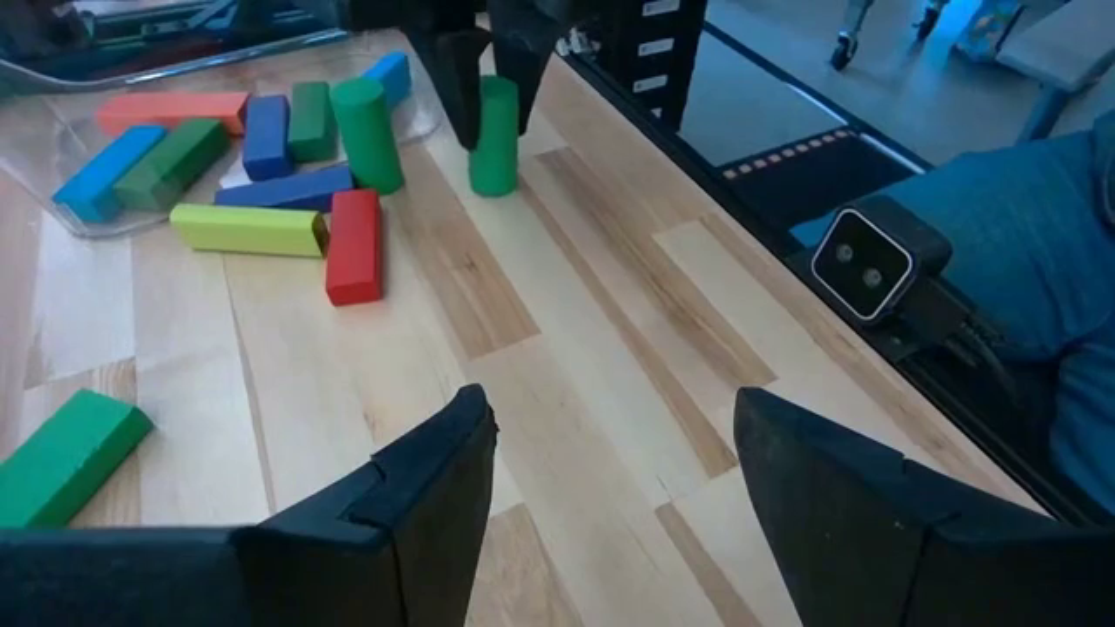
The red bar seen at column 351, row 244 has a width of 2.7 cm.
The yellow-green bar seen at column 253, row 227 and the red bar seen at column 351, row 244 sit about 5.0 cm from each other.
